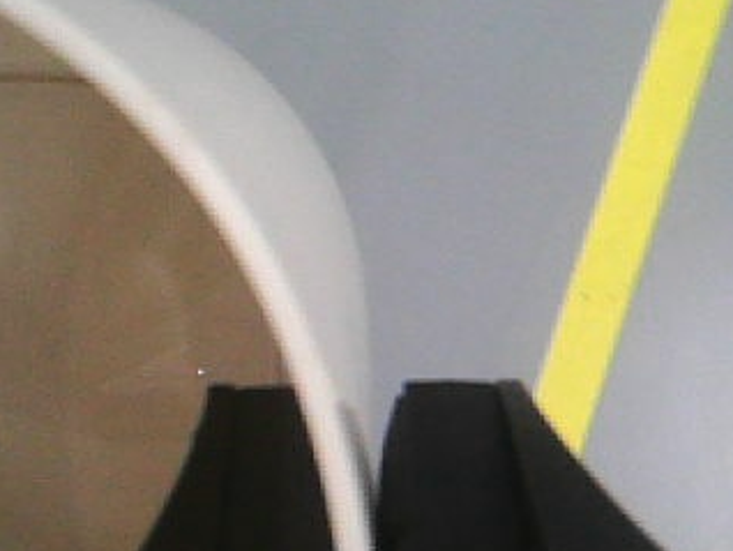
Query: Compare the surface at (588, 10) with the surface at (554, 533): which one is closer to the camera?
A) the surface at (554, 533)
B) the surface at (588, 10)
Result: A
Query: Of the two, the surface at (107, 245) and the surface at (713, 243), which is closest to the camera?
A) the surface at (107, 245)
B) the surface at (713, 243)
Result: A
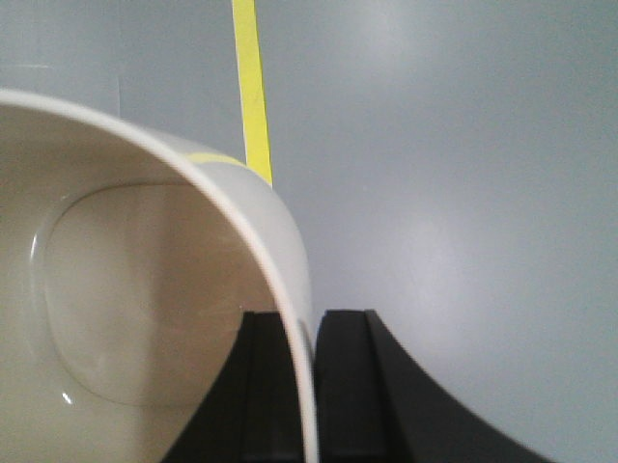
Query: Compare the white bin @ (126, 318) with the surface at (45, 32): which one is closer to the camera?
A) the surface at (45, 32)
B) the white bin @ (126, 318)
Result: B
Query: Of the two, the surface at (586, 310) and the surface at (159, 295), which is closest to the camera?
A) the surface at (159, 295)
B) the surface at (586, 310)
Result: A
